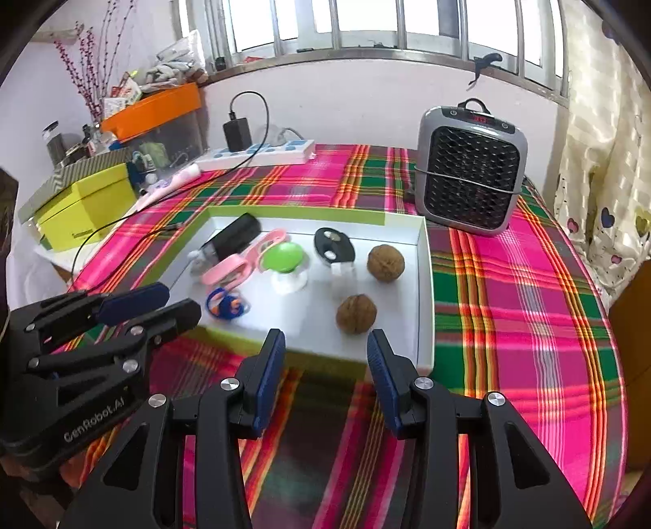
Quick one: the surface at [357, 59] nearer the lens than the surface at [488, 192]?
No
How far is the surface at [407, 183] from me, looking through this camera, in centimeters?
33.9
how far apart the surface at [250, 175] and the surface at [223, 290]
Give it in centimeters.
28.7
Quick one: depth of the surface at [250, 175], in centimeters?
40.5
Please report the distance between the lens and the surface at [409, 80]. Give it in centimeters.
39.0
